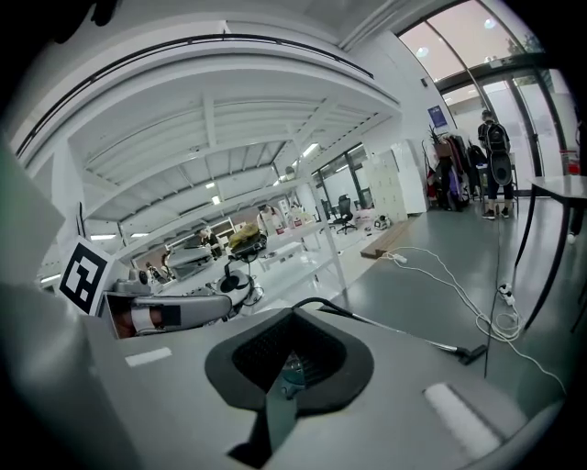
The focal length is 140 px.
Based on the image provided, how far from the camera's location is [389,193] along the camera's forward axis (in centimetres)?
320.4

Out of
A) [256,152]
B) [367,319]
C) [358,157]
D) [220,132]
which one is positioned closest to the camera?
[367,319]

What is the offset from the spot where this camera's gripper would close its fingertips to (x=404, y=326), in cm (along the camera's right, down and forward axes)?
(76.4, 55.1, 58.2)

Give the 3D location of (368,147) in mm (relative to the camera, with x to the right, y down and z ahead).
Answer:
(2332, -2815, 3554)

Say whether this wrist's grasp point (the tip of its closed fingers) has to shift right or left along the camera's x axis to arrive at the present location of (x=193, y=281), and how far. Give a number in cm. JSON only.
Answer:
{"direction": "left", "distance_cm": 76.2}

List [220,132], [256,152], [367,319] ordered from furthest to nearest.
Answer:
[220,132]
[256,152]
[367,319]

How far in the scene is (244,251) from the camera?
931mm

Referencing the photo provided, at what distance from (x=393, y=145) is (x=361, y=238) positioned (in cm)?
253.8

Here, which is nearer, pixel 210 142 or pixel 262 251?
pixel 262 251

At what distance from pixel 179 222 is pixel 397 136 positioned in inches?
186.55

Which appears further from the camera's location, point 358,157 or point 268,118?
point 358,157

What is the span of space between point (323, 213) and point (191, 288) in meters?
1.273

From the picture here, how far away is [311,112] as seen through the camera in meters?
2.205

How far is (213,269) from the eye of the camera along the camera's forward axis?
3.305 feet

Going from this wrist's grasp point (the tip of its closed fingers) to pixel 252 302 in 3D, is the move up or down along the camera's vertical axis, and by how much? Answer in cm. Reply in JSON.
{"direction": "down", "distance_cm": 46.1}

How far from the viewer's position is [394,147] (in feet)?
8.538

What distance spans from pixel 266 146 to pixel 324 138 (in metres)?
3.534

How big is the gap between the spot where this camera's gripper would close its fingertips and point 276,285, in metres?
1.173

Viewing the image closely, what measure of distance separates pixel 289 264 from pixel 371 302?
90.8cm

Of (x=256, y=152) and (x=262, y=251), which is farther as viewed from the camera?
(x=256, y=152)

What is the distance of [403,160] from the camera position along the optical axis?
2.576 meters

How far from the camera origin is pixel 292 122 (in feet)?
7.809

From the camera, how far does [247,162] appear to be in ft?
4.361

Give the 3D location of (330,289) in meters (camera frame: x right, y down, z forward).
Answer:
(0.466, 0.653, 1.641)

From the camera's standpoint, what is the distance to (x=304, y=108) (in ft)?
6.626

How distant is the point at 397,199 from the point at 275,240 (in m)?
3.596

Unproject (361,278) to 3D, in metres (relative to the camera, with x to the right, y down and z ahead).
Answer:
(0.749, 0.451, 1.393)
